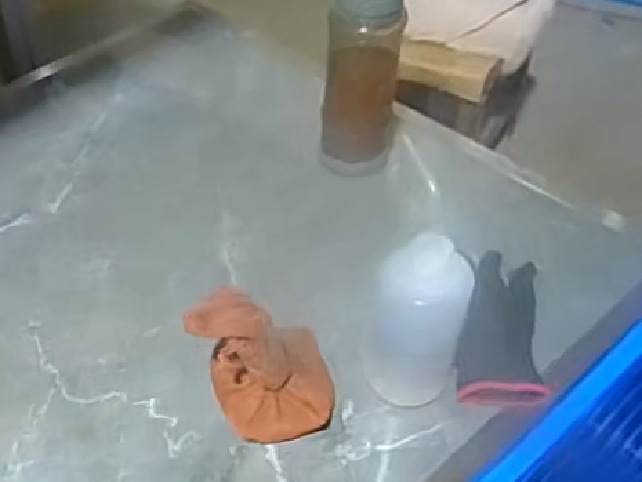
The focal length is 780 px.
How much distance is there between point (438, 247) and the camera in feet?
2.02

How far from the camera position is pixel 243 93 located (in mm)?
1030

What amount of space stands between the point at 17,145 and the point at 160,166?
0.19 m

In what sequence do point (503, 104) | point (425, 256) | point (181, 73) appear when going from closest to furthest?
point (425, 256) < point (181, 73) < point (503, 104)

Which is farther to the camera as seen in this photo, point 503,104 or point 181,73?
point 503,104

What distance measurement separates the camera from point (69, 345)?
0.72 metres

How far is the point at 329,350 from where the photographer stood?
73.2 centimetres

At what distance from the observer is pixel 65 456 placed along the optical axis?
632 mm

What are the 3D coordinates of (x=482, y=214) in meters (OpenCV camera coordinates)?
(0.171, -0.026, 0.897)

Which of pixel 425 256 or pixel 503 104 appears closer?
pixel 425 256

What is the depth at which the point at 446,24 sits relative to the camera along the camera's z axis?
1663 mm

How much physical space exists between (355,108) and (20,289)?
40.8cm

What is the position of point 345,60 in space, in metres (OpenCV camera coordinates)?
(0.021, -0.185, 0.850)

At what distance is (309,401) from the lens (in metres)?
0.65

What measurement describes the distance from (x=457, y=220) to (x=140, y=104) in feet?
1.41

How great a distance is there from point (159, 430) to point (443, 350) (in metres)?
0.25

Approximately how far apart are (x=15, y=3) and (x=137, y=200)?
1.794ft

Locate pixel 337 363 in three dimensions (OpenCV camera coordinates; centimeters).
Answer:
(1.4, 11.3, 72.0)

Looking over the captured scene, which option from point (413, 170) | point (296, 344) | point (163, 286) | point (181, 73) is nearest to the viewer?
point (296, 344)

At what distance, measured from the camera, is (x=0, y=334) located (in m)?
0.72

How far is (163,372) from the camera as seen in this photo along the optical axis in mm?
704

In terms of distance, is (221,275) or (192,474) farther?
(221,275)

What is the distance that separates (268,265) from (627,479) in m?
0.40
